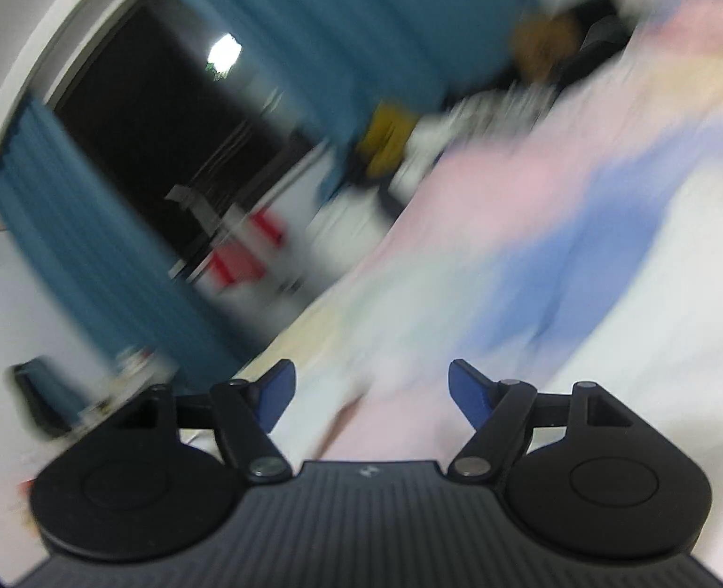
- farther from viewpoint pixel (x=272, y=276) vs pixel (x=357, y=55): pixel (x=272, y=276)
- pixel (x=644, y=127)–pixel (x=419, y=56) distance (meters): 1.31
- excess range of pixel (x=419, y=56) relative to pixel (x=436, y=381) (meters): 0.98
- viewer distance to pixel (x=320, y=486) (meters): 0.05
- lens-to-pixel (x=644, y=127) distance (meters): 0.28
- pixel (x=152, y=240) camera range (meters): 1.58
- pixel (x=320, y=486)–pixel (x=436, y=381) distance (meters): 0.25
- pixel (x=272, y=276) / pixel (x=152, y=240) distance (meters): 0.71
